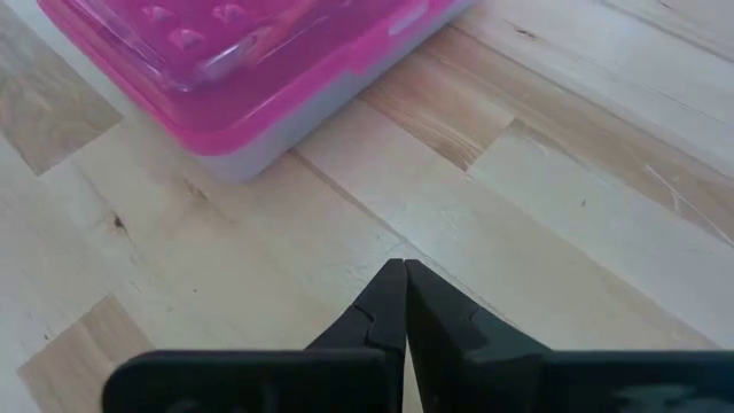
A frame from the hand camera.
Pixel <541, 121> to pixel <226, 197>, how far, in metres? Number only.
0.156
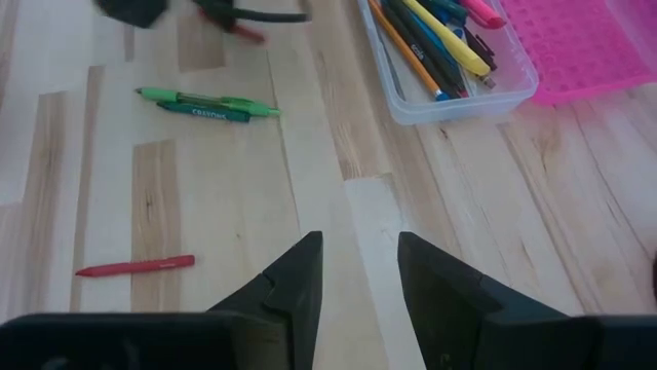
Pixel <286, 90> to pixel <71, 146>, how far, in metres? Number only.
0.199
